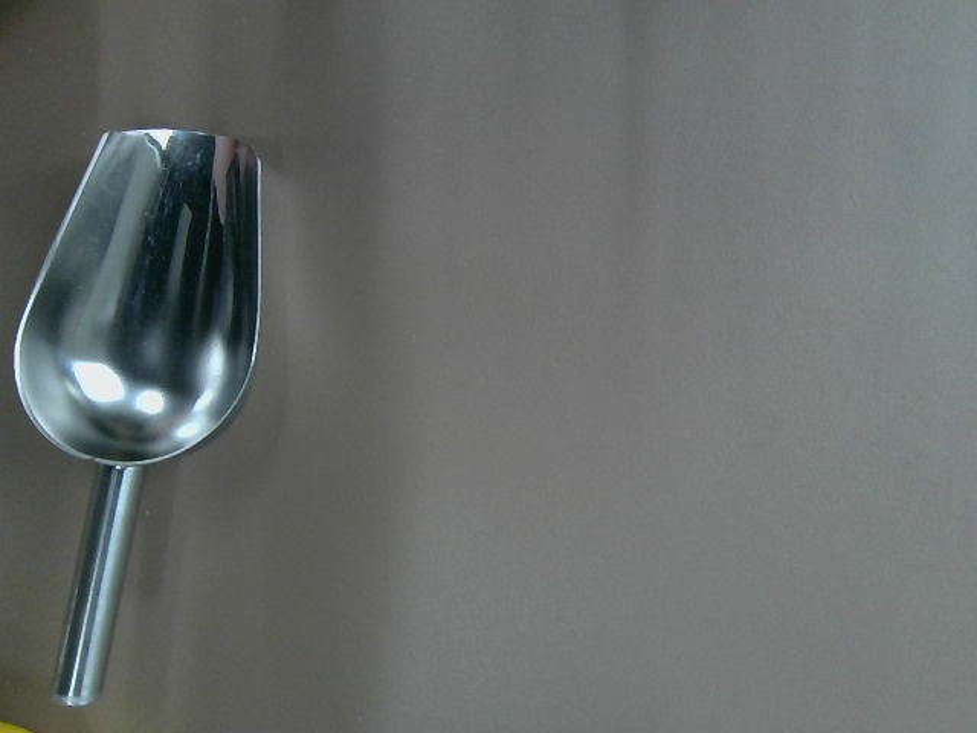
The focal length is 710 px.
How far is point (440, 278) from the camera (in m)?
0.315
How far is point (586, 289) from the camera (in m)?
0.312
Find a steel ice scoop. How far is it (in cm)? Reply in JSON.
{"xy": [145, 306], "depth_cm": 28.7}
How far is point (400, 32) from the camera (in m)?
0.310
